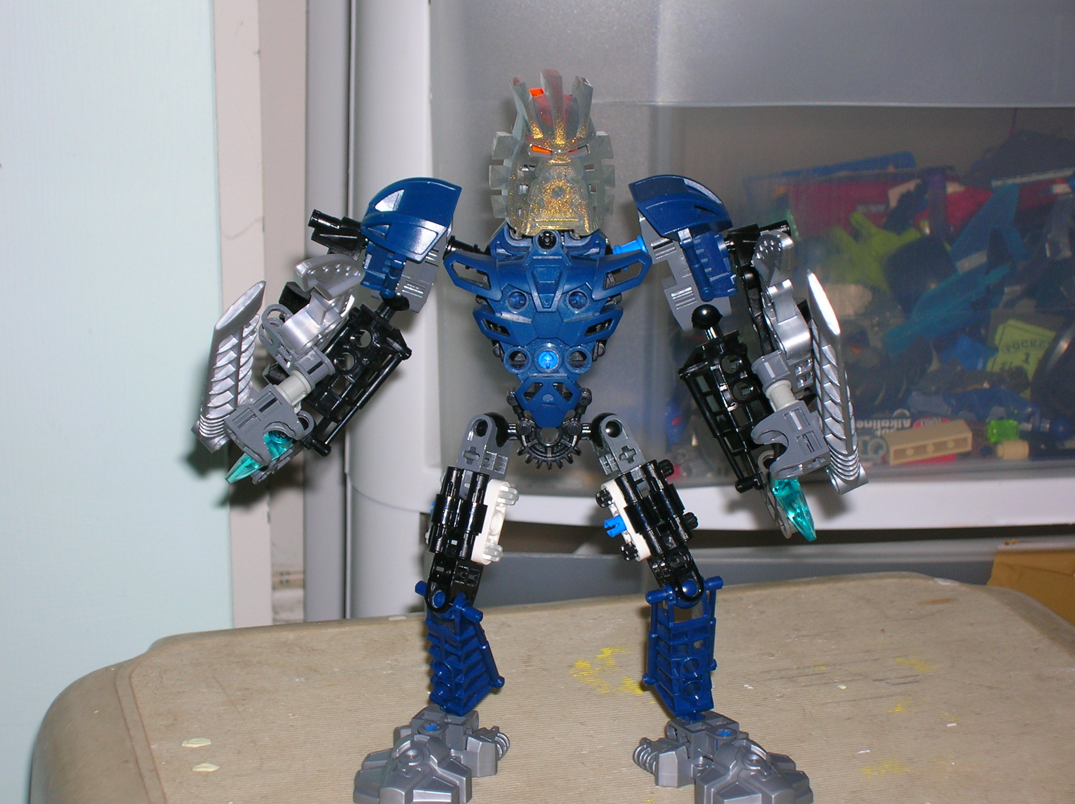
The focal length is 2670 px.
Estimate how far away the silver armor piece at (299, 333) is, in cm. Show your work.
Edges: (350, 293), (283, 369)
True size ≈ 2.7 cm
Size in pixels = √((350 - 283)² + (369 - 293)²) = 101 px
Distance from the camera = focal length · true size / size in pixels = 2670 · 2.7 / 101 = 71.4 cm
